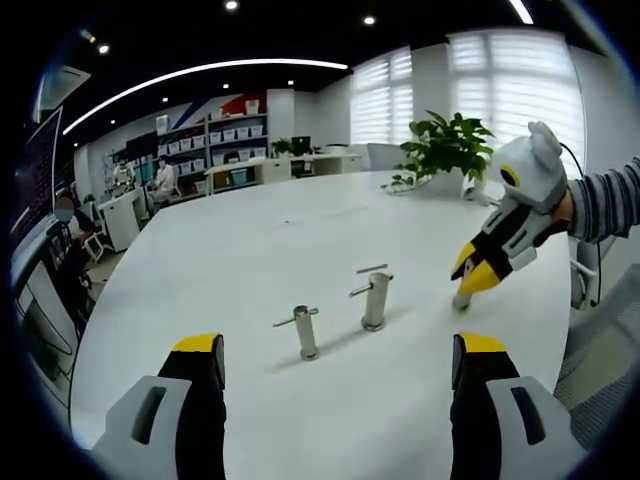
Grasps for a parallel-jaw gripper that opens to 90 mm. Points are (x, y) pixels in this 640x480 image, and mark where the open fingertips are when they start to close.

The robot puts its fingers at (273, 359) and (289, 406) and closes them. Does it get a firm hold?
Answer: No

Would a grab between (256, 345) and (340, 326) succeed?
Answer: Yes

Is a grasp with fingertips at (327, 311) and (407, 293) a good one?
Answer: Yes

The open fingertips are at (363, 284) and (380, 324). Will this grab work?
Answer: Yes

